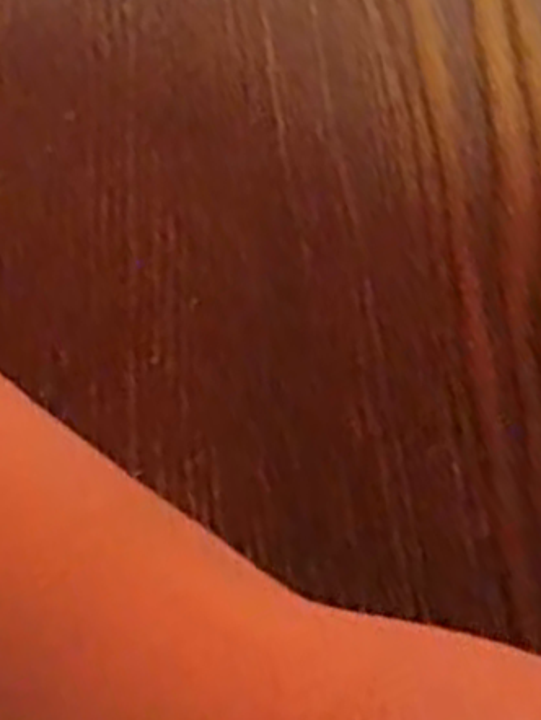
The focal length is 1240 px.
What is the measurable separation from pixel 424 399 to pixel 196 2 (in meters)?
0.119

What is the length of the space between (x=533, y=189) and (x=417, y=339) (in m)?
0.045

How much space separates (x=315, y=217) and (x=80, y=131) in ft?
0.196

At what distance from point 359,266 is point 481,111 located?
49 millimetres

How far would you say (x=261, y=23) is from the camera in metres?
0.297

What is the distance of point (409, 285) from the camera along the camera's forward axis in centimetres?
26.5

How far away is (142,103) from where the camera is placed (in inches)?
11.43

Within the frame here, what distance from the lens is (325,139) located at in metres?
0.283

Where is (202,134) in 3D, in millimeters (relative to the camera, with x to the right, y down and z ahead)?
(-16, -52, 285)

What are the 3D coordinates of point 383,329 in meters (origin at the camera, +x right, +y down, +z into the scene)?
(0.024, -0.006, 0.261)

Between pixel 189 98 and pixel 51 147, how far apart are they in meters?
0.034

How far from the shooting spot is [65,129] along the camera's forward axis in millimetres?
290

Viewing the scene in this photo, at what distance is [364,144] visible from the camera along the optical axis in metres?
0.281

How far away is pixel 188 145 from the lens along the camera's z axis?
0.284 metres

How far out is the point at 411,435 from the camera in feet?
0.820

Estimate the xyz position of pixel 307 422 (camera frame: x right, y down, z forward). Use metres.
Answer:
(0.008, 0.012, 0.254)

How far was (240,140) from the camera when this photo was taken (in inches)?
11.16
